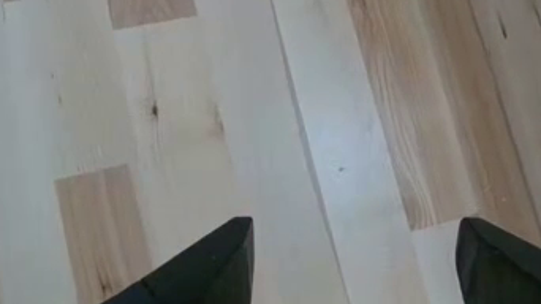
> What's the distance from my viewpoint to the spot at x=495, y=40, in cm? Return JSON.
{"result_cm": 30.6}
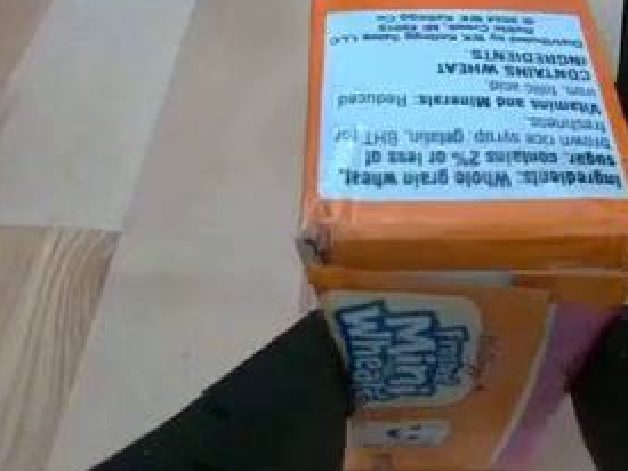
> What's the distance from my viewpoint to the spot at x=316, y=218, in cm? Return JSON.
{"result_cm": 7.3}
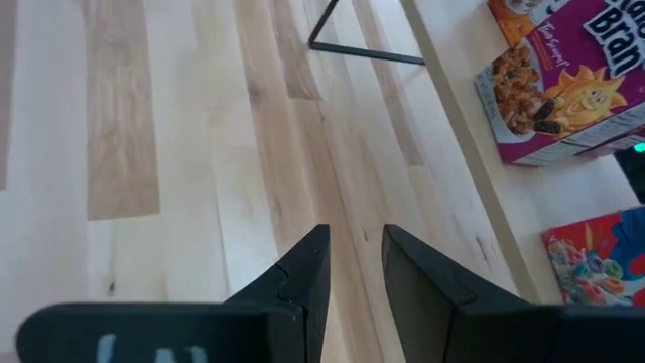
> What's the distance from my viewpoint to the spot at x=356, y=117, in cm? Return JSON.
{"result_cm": 38.4}
